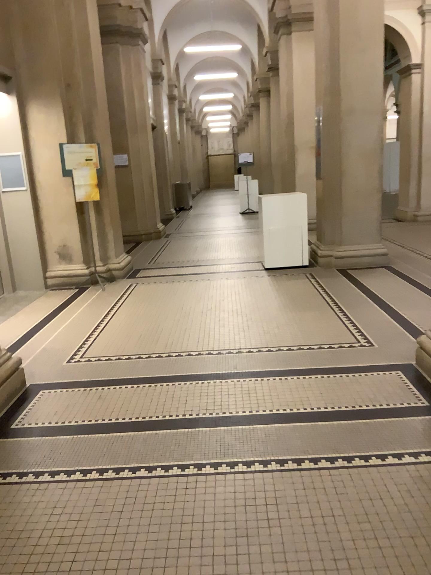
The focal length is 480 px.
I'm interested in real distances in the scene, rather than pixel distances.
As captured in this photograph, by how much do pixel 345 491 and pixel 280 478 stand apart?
0.95ft

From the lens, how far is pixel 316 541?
1.82 meters

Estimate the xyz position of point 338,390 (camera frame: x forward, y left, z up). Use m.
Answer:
(3.01, -0.77, -0.66)

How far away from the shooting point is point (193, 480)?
2205 millimetres

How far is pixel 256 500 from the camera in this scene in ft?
6.77

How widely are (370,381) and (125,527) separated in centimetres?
180

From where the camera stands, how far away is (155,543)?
186 cm

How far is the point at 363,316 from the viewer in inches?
171

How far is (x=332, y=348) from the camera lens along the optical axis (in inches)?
146

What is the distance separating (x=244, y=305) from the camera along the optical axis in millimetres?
4902

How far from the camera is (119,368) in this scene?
3.57 meters

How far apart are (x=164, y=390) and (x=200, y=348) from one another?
78 cm

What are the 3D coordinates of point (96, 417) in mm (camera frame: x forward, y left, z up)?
(2826, 704, -775)

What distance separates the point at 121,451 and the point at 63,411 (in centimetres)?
66

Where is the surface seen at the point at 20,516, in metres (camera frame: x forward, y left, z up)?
(2.07, 0.84, -0.99)

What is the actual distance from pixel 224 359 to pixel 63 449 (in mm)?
1429

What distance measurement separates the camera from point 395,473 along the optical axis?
2.16m
